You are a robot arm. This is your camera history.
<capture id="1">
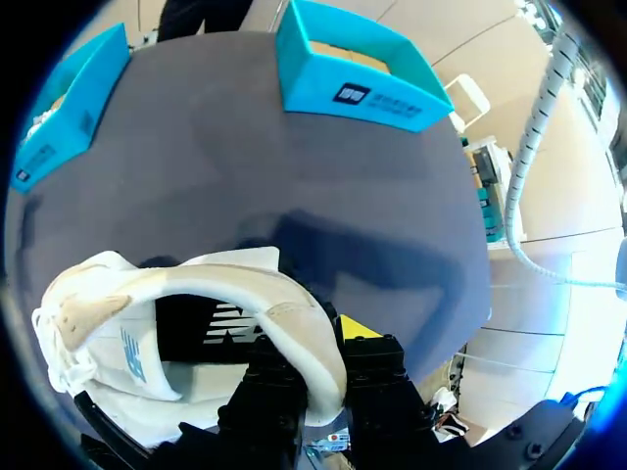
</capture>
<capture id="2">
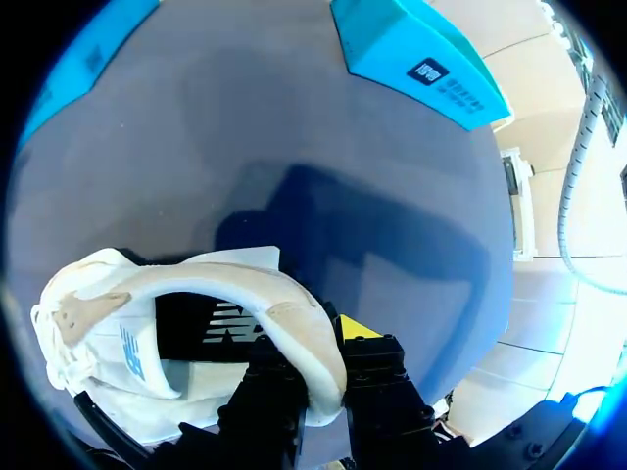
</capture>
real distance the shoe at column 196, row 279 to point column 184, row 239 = 10.9 cm
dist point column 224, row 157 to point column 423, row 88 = 33.0 cm
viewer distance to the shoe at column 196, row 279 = 7.3 cm
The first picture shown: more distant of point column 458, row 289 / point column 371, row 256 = point column 458, row 289
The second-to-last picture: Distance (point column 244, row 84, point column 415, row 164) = 42.2 cm
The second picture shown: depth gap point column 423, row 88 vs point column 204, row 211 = 9.2 cm
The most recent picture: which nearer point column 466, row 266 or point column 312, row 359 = point column 312, row 359
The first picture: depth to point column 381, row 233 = 37.5 cm
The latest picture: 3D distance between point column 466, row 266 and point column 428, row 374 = 21.9 cm
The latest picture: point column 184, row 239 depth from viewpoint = 15.3 cm
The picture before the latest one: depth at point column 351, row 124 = 37.7 cm
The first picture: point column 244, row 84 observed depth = 28.8 cm
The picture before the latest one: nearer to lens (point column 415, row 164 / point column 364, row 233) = point column 364, row 233
